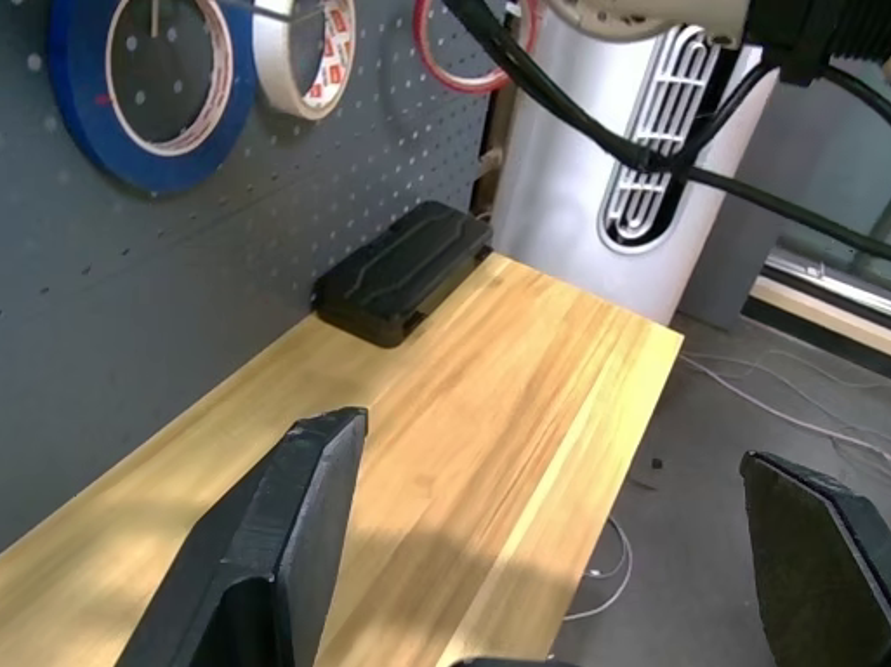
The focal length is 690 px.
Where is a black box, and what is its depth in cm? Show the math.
Pixel: (396, 277)
Opposite edges: (372, 240), (437, 305)
Apparent size = sqrt((437 - 372)**2 + (305 - 240)**2) = 92 px
Actual size ~ 8.2 cm
Depth = focal length * actual size / apparent size = 690 * 8.2 / 92 = 61.5 cm
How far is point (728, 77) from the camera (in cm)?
85.9
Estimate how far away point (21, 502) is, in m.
0.358
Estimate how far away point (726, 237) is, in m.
1.750
